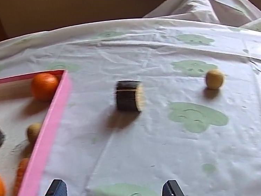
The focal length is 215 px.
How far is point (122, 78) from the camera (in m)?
0.296
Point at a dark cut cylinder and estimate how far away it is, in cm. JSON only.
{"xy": [129, 95], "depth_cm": 22.5}
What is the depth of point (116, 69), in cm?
31.3
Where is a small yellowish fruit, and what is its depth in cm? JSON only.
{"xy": [215, 78], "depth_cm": 23.8}
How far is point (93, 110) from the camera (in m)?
0.260
